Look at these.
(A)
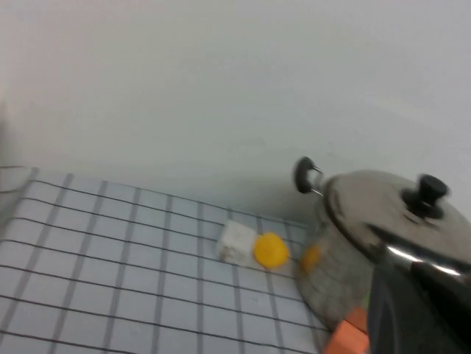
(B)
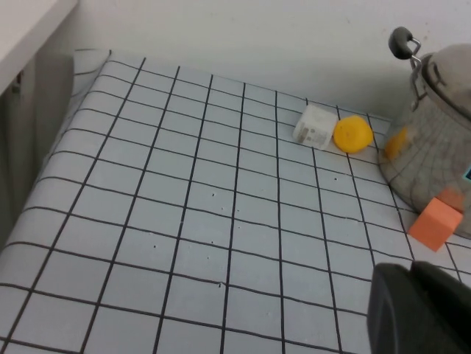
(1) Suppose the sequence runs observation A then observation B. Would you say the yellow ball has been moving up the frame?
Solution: Yes
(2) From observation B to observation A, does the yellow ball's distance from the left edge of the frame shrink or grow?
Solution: Shrink
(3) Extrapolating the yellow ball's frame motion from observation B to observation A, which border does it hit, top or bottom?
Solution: Bottom
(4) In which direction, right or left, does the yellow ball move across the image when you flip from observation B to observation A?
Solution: Left
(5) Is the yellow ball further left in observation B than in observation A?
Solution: No
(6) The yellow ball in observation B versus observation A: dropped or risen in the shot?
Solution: Risen
